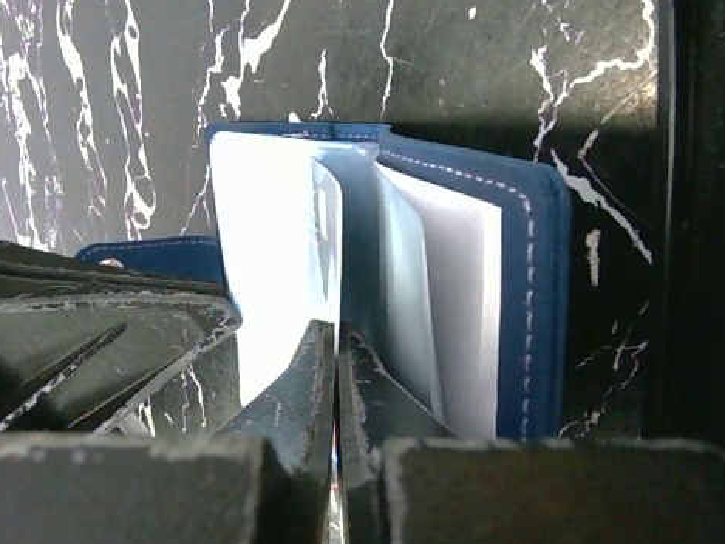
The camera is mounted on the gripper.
Input: Give me the range from the camera to the surface at (606, 428).
(a) 0.6 inches
(b) 5.0 inches
(c) 2.4 inches
(d) 1.2 inches
Output: b
Input: In terms of distance to the camera, which is greater: the surface at (243, 229) or the surface at (418, 28)?
(a) the surface at (243, 229)
(b) the surface at (418, 28)
Output: a
Input: Quick one: the surface at (40, 61) or the surface at (163, 334), which is farther out from the camera?
(a) the surface at (40, 61)
(b) the surface at (163, 334)
Output: a
Input: What distance separates the surface at (22, 37) from the camera?
(a) 24.7 inches
(b) 11.9 inches
Output: b
